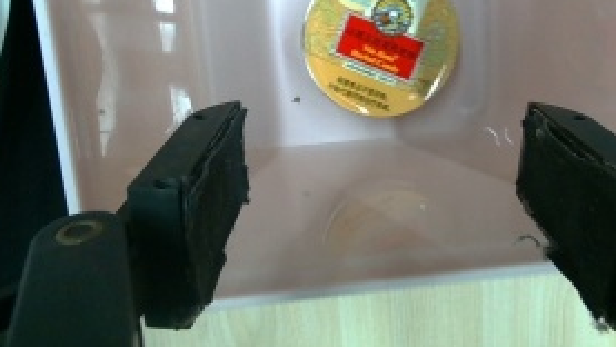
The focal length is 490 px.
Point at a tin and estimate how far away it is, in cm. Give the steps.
Location: (381, 38)
Edge pixels: (303, 38), (459, 38)
Apparent size = 459 - 303 = 156 px
Actual size ~ 6.9 cm
Depth = focal length * actual size / apparent size = 490 * 6.9 / 156 = 21.7 cm
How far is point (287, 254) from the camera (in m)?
0.136
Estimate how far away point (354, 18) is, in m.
0.211
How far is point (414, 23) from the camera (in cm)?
21.3
